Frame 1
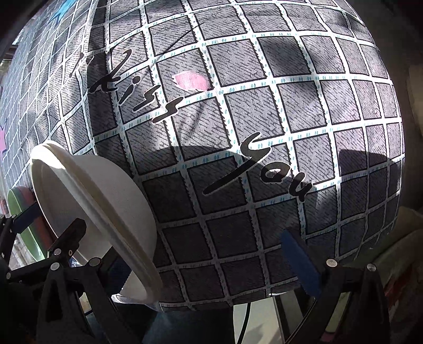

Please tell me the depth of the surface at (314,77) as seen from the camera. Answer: 9.2 centimeters
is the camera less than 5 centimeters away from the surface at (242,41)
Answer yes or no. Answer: no
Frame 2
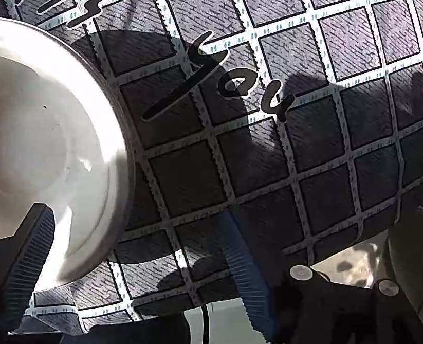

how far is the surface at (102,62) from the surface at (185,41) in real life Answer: 4.5 centimeters
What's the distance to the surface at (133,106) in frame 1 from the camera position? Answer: 11.0 centimeters
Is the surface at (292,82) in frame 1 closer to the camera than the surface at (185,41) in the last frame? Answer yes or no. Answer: yes
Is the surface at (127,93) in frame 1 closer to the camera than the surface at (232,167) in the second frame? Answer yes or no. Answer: yes
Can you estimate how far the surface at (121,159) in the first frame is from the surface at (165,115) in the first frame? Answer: 5.4 centimeters
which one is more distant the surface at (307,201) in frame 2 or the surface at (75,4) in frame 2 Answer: the surface at (307,201) in frame 2
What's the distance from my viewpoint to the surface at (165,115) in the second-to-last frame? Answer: 11.2 centimeters
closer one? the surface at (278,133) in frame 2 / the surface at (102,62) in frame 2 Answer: the surface at (102,62) in frame 2
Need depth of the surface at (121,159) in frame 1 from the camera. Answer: 12.3 centimeters
